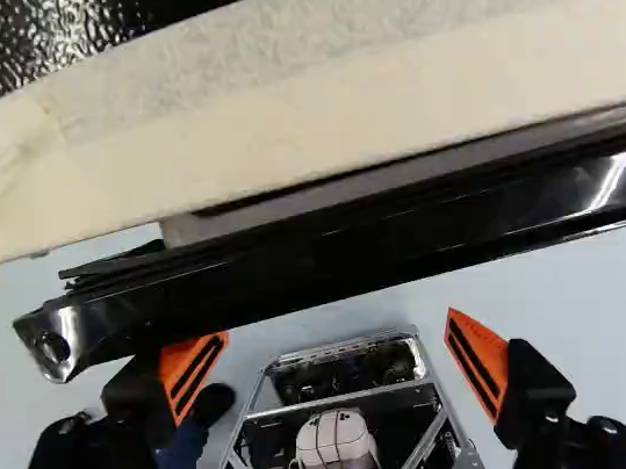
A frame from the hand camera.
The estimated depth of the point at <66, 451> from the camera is 9 cm.
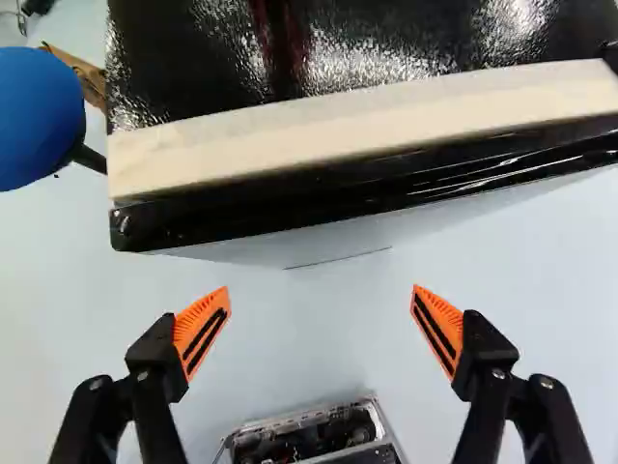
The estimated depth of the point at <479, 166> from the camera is 18 cm.
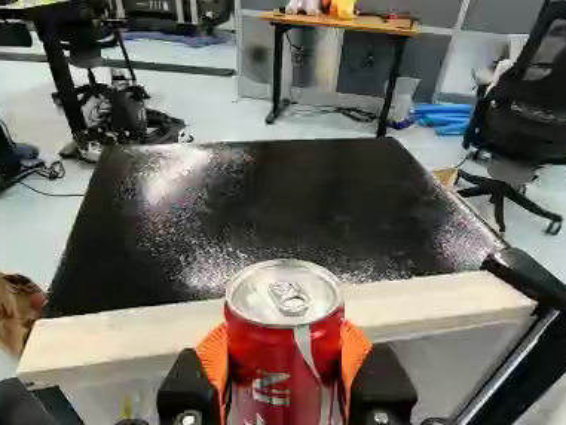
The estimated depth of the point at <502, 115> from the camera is 176 cm.
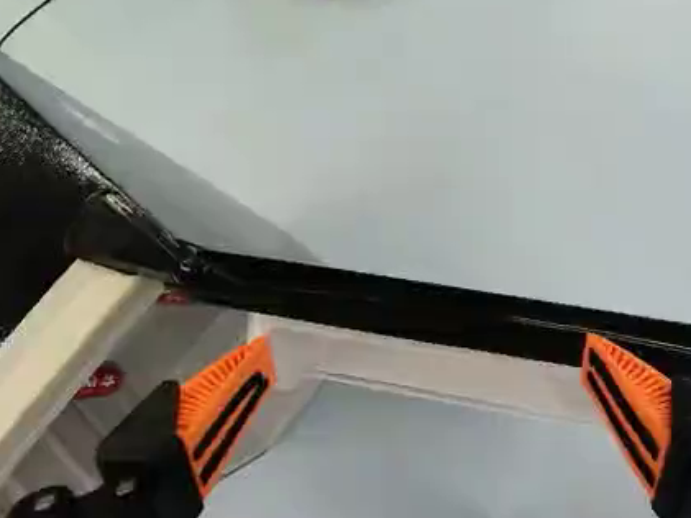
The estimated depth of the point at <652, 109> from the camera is 98 cm.
